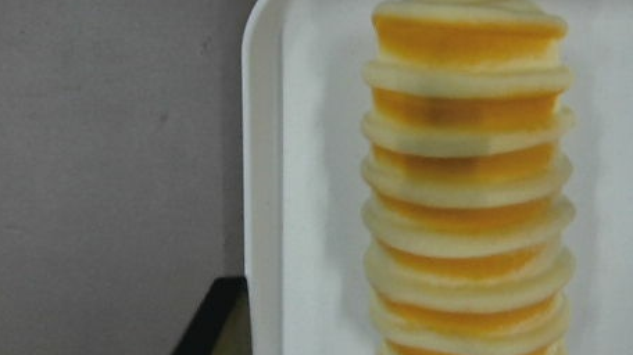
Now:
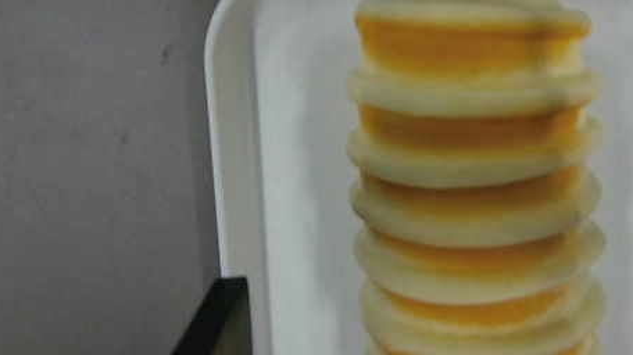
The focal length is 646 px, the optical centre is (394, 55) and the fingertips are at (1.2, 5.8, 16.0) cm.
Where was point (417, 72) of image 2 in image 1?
[424, 61]
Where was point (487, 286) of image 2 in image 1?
[476, 242]
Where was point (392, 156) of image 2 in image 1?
[400, 130]
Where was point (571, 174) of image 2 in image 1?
[547, 150]
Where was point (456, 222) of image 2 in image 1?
[452, 187]
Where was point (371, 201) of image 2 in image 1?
[380, 170]
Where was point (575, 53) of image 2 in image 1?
[553, 50]
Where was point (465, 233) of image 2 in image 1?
[459, 197]
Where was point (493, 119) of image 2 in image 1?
[486, 101]
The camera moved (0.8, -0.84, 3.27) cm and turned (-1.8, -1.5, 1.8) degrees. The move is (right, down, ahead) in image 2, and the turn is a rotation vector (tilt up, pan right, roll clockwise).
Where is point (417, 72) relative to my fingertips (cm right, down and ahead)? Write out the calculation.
Match in image 1: (424, 61)
Lens distortion: small
Without the rotation = (424, 61) rotated by (1.8, 1.5, -1.8) degrees = (441, 39)
Shift in y = 39 - 72 = -33 px
Pixels from centre = 39 - 55 = -16 px
Depth = (focal length × move down - pixels from centre × move ahead) / shift = (646 × (-0.84) - (-16) × 3.27) / (-33) = (-542.64 - (-52.32)) / (-33) = -490.32 / (-33) = 14.9 cm
Right of the camera = (x - centre x) × depth / focal length = (417 - 394) × 14.9 / 646 = 0.5 cm
Down from the camera = (y - centre y) × depth / focal length = (72 - 55) × 14.9 / 646 = 0.4 cm
Offset = (right, down, depth) - fingertips = (0.5, 0.4, 14.9) - (1.2, 5.8, 16.0) = (-0.7, -5.4, -1.1) cm
Between the fingers? no
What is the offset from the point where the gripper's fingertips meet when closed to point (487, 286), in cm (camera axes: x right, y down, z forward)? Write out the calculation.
Match in image 1: (476, 242)
Lens distortion: small
Without the rotation = (476, 242) rotated by (1.8, 1.5, -1.8) degrees = (498, 218)
Shift in y = 218 - 286 = -68 px
Pixels from centre = 218 - 55 = 163 px
Depth = (focal length × move down - pixels from centre × move ahead) / shift = (646 × (-0.84) - 163 × 3.27) / (-68) = (-542.64 - 533.01) / (-68) = -1075.65 / (-68) = 15.8 cm
Right of the camera = (x - centre x) × depth / focal length = (487 - 394) × 15.8 / 646 = 2.3 cm
Down from the camera = (y - centre y) × depth / focal length = (286 - 55) × 15.8 / 646 = 5.6 cm
Offset = (right, down, depth) - fingertips = (2.3, 5.6, 15.8) - (1.2, 5.8, 16.0) = (1.1, -0.2, -0.2) cm
Between the fingers? yes
